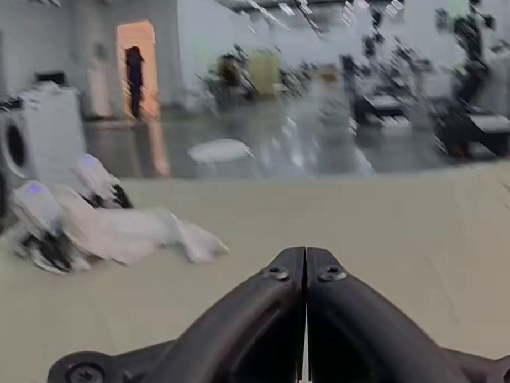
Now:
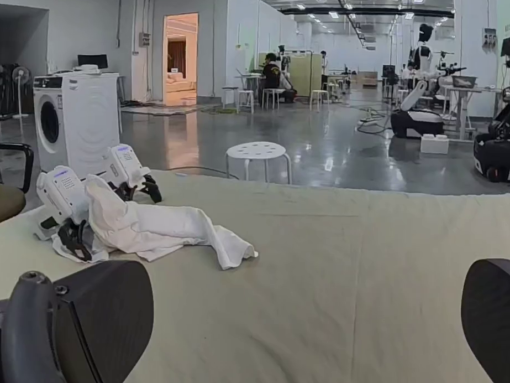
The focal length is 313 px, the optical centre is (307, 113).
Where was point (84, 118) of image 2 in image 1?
[48, 137]
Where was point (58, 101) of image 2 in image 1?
[22, 122]
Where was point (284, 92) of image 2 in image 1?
[244, 91]
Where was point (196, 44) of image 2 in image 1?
[152, 51]
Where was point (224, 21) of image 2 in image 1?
[176, 26]
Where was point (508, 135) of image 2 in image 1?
[465, 112]
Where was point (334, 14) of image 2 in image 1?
[286, 8]
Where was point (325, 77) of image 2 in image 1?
[283, 72]
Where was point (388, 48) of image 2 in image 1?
[343, 38]
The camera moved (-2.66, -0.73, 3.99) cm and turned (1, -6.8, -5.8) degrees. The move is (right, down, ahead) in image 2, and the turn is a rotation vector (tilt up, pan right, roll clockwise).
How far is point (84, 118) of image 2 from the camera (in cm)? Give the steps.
Match in image 1: (48, 137)
Lens distortion: too large to triangulate
Depth ≈ 206.1 cm
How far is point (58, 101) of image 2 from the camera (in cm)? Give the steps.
Match in image 1: (22, 122)
Lens distortion: too large to triangulate
Depth ≈ 188.4 cm
